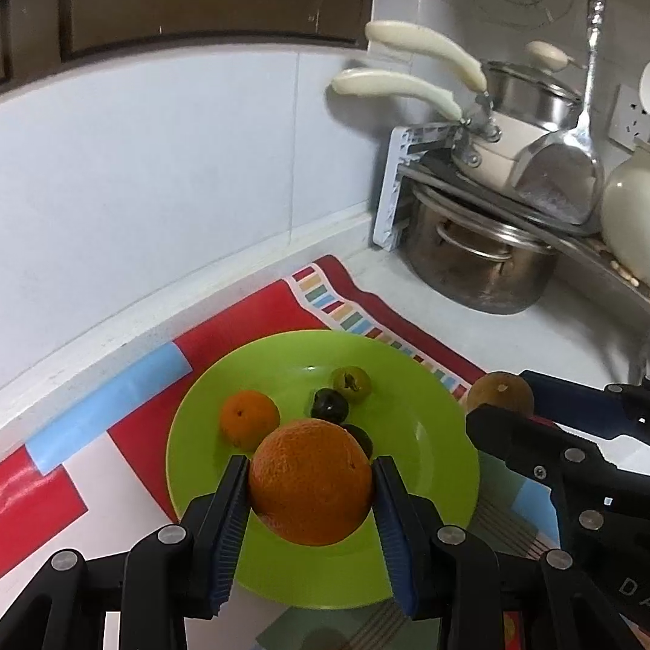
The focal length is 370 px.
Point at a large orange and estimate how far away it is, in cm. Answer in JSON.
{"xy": [309, 483], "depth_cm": 9.4}
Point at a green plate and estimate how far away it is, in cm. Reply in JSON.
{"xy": [410, 418], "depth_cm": 28.2}
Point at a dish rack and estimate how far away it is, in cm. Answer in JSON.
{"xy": [592, 254], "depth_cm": 27.3}
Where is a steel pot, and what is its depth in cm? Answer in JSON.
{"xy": [504, 276], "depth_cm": 34.7}
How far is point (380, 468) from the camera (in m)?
0.108
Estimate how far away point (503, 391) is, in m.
0.128
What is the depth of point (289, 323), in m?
0.348
